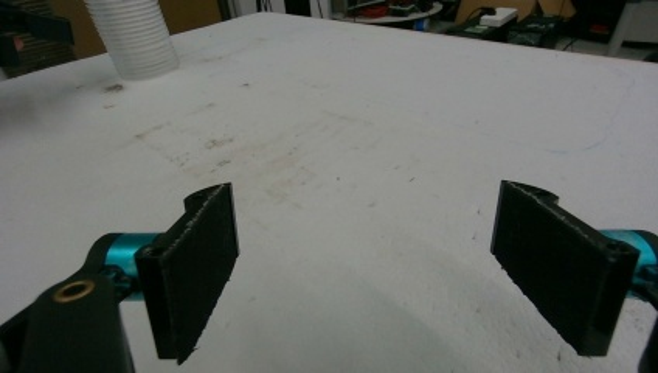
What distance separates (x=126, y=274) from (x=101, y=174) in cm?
20.5

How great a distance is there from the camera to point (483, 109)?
0.264m

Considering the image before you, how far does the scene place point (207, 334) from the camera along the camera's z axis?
0.446 feet

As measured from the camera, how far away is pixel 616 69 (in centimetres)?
30.3

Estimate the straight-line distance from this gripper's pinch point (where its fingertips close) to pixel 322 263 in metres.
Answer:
0.057

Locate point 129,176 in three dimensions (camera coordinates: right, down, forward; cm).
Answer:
(-13.7, -0.7, 23.1)

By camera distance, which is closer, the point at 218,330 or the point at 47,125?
the point at 218,330

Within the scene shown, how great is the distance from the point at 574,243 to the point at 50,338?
0.308 feet

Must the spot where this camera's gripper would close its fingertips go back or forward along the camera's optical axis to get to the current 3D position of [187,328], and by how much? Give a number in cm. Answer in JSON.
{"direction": "back", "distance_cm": 4.2}

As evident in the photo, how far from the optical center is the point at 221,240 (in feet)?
0.293

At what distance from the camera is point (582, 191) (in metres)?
0.182

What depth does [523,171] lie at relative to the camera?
0.200m

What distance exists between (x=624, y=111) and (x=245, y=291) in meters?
0.288

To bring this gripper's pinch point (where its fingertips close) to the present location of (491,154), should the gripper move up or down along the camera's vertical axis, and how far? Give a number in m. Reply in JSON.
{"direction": "up", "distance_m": 0.027}

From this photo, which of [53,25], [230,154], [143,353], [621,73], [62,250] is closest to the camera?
[143,353]

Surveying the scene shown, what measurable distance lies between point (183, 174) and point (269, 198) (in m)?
0.069

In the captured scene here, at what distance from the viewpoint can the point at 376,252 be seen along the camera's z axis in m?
0.162

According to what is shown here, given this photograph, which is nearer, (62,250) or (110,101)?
(62,250)

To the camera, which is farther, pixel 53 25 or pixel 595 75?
pixel 53 25

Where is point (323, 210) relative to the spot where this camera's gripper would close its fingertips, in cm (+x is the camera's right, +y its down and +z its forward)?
(-1.2, 0.7, 7.6)

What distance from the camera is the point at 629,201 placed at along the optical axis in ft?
0.571

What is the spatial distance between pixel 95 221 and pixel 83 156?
0.093 m

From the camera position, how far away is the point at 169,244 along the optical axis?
68 mm

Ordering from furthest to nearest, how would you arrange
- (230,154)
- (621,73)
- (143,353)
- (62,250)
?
(621,73) → (230,154) → (62,250) → (143,353)

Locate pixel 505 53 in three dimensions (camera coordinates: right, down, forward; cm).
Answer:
(18.8, -14.1, 35.7)

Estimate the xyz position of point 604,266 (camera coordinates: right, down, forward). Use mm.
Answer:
(50, 15, 61)

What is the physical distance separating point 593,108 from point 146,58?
17.02 inches
